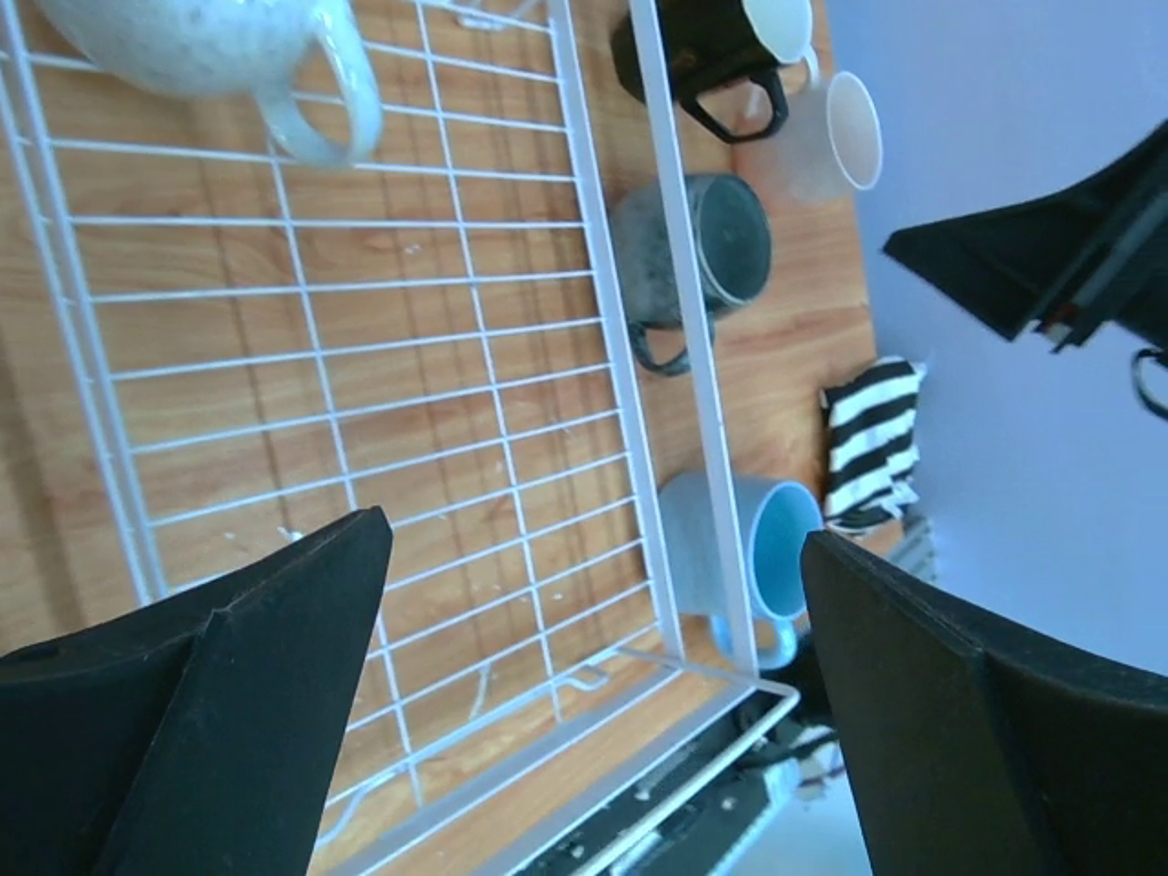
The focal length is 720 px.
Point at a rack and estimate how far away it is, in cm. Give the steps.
Pixel: (305, 345)
Endpoints: (98, 468), (707, 341)
Apparent size = sqrt((707 - 98)^2 + (468 - 341)^2) = 622 px
Actual size: about 27.6 cm
Depth = focal length * actual size / apparent size = 720 * 27.6 / 622 = 31.9 cm
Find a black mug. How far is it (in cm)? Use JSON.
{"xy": [723, 44], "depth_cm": 42.2}
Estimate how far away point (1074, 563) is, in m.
0.73
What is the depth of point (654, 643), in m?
0.50
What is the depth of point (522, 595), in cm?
41.9
